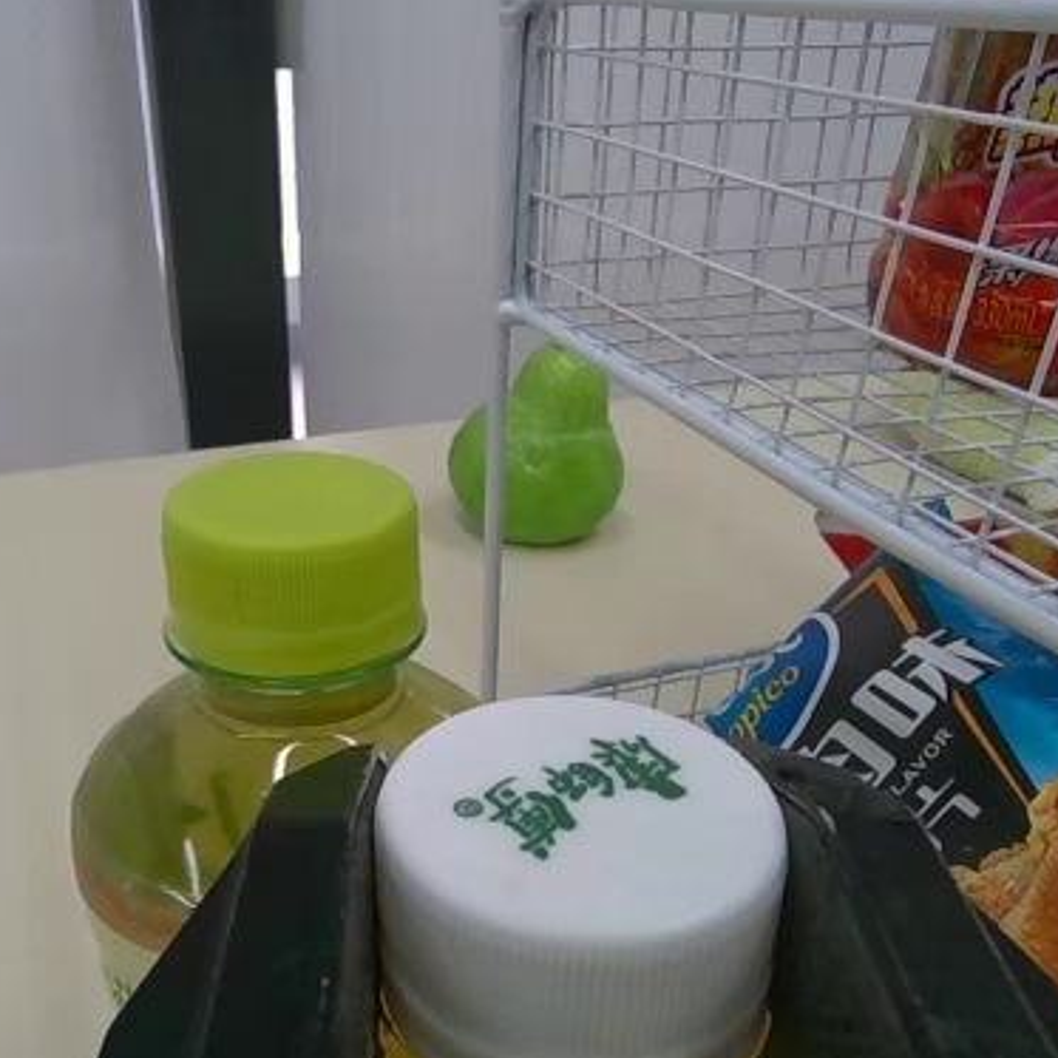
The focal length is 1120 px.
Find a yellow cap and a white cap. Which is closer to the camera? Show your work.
Yellow cap: pixel (293, 571), depth ≈ 12.0 cm
White cap: pixel (582, 855), depth ≈ 7.8 cm
Depths: 7.8 < 12.0
Answer: white cap
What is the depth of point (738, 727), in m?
0.232
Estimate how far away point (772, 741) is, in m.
0.221
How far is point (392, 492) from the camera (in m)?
0.131
